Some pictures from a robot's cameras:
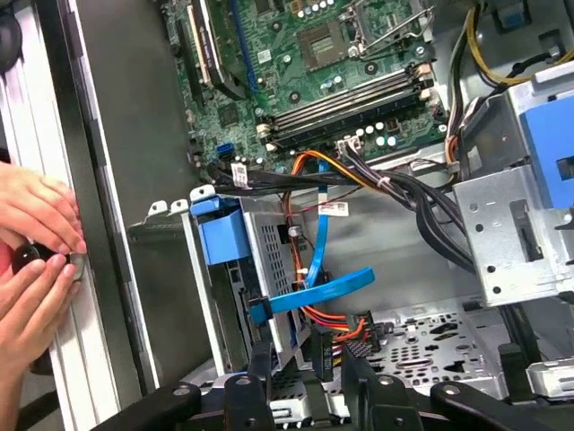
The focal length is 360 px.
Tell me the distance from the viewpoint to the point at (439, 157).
31.3 centimetres.
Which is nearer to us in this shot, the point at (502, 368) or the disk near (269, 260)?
The point at (502, 368).
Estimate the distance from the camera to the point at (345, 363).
14.2 centimetres.
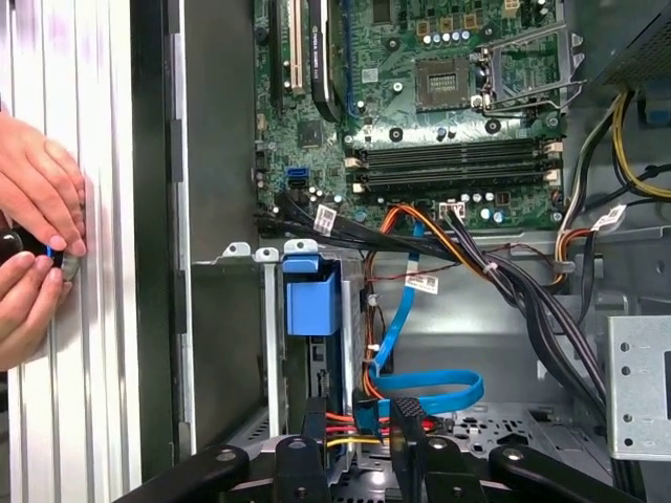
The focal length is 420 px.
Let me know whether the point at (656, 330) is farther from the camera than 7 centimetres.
Yep.
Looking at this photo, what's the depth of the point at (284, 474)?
9.5 centimetres.
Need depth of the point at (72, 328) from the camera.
41.9 centimetres.
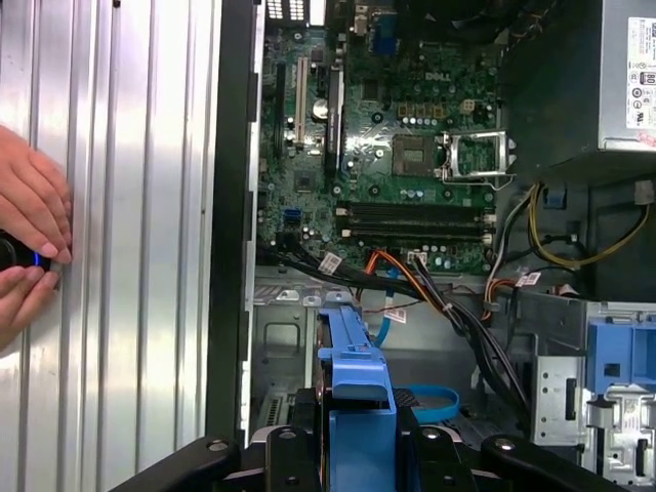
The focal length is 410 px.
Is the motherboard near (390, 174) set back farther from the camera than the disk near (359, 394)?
Yep.
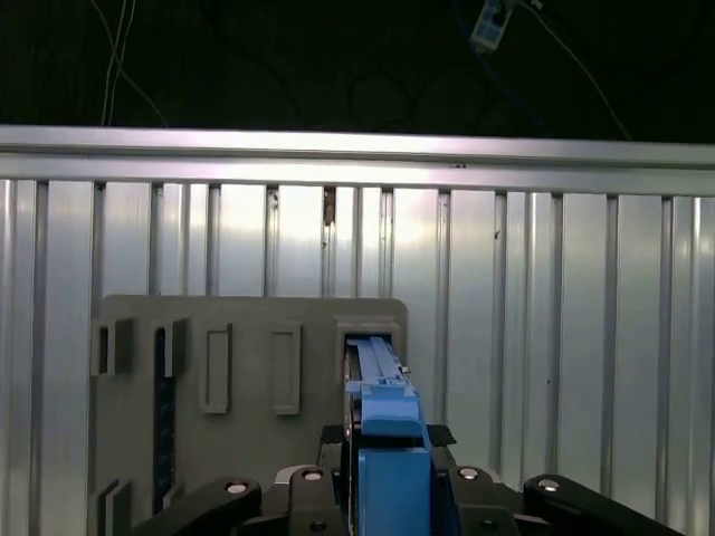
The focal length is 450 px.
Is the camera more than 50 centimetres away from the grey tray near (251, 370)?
Nope.
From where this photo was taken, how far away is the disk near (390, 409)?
13.5 centimetres.
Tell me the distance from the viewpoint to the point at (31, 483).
30.4 centimetres.
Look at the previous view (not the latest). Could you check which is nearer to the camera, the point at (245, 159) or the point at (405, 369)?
The point at (245, 159).
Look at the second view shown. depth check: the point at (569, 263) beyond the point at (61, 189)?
Nope.
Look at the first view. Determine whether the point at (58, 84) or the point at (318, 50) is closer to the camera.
The point at (58, 84).
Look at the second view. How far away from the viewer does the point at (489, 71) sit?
31.9 centimetres.
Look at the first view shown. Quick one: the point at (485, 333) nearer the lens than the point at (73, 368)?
Yep.
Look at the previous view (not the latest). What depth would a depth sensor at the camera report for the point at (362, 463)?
12.6 centimetres.
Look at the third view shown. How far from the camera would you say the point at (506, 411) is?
38.4 centimetres.
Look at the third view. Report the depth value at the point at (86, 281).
42.3 centimetres.
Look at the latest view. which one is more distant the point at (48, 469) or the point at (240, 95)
The point at (240, 95).
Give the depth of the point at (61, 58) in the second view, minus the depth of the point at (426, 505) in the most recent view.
30.2 centimetres.
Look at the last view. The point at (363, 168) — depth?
30.9 centimetres.
